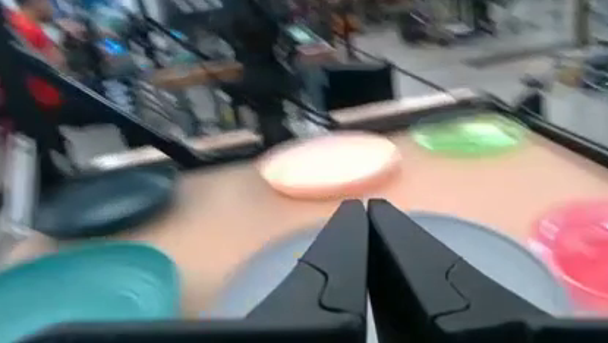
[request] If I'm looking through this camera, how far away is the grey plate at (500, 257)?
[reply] roughly 38.3 cm
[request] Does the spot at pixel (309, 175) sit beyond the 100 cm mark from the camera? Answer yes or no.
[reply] no
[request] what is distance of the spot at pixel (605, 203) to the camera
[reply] roughly 45.1 cm
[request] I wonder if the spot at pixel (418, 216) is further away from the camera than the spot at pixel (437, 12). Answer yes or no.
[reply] no
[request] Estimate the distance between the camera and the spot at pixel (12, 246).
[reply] roughly 60.9 cm
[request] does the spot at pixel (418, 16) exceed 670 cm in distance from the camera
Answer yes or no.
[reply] no
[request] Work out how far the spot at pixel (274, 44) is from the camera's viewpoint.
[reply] roughly 68.6 cm
